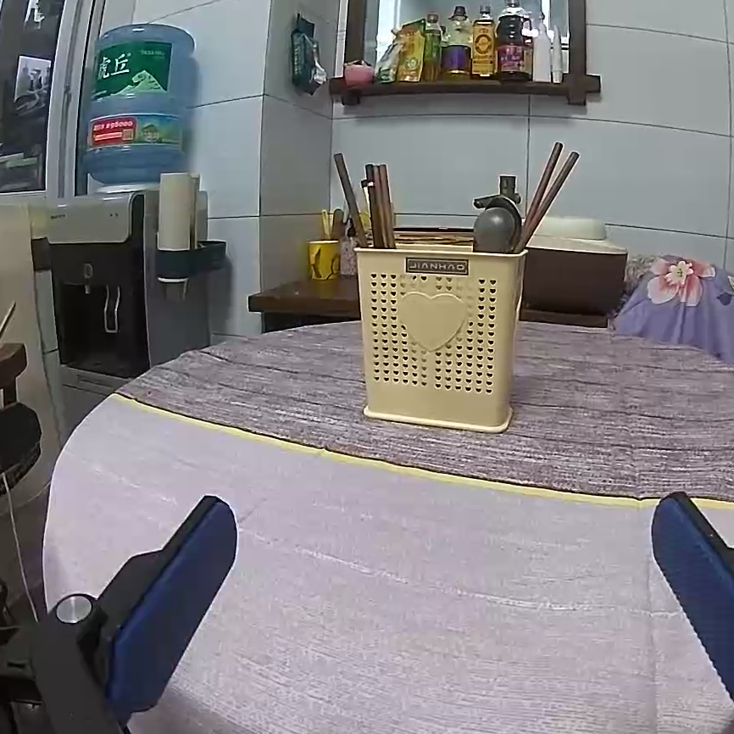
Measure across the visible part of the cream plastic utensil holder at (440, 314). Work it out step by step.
Real span ≈ 13.1 cm
Edges: (362, 333), (513, 342)
Span in the image = √((513 − 362)² + (342 − 333)²) = 151 px
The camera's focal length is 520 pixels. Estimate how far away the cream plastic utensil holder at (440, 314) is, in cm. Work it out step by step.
Distance = focal length × real span / span in the image = 520 × 13.1 / 151 = 45.1 cm
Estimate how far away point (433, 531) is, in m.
0.306
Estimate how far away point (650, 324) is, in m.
0.944
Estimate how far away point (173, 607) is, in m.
0.076
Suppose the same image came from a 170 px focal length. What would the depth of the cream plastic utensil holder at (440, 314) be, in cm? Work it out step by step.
Distance = focal length × real span / span in the image = 170 × 13.1 / 151 = 14.7 cm
